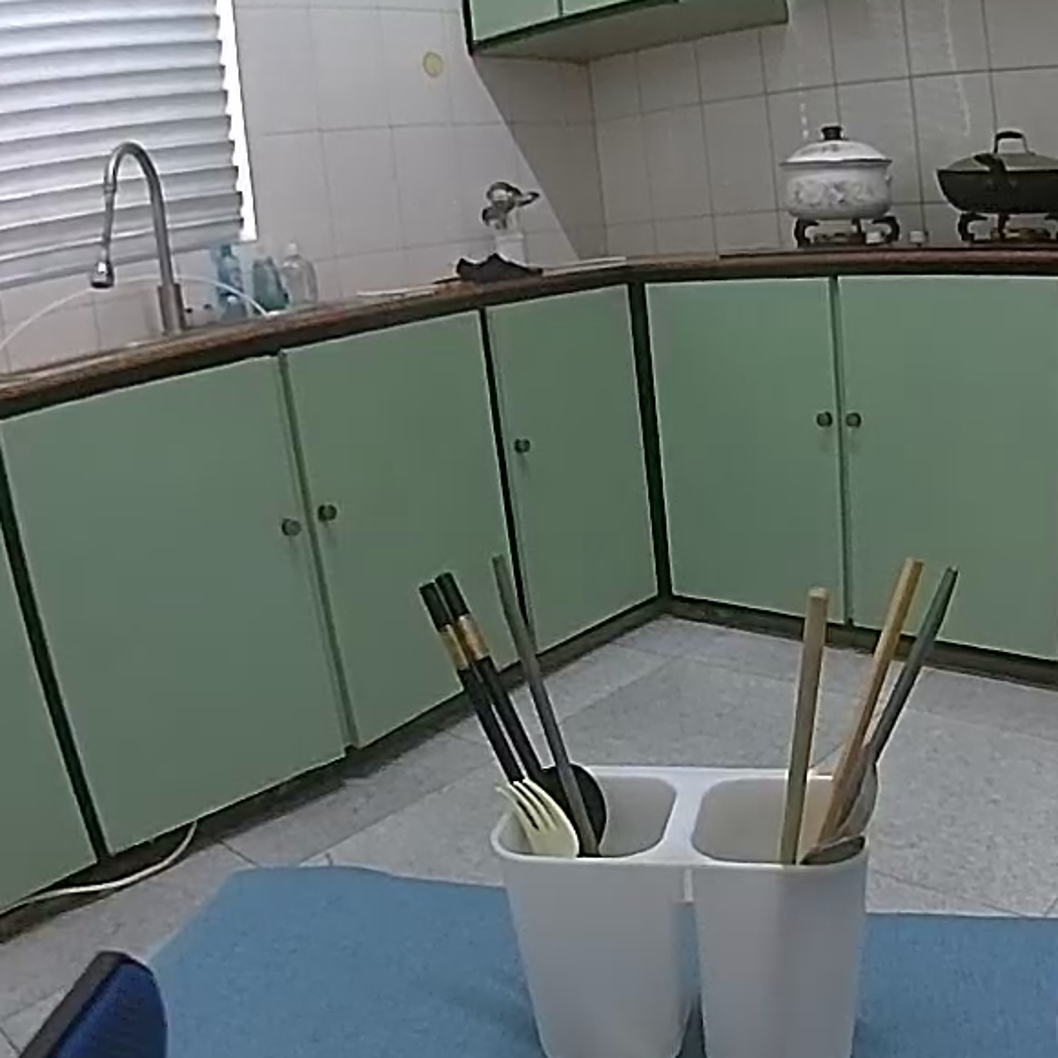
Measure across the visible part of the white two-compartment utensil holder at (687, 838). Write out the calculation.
Physical size ≈ 14.2 cm
Edge pixels: (513, 911), (862, 933)
Apparent size = √((862 − 513)² + (933 − 911)²) = 350 px
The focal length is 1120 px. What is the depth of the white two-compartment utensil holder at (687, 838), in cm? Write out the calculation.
Depth = focal length × physical size / apparent size = 1120 × 14.2 / 350 = 45.4 cm
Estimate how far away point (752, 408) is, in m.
2.194
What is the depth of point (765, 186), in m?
2.589
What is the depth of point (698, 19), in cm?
231.8
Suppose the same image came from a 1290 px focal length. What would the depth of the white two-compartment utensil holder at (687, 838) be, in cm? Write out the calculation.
Depth = focal length × physical size / apparent size = 1290 × 14.2 / 350 = 52.3 cm
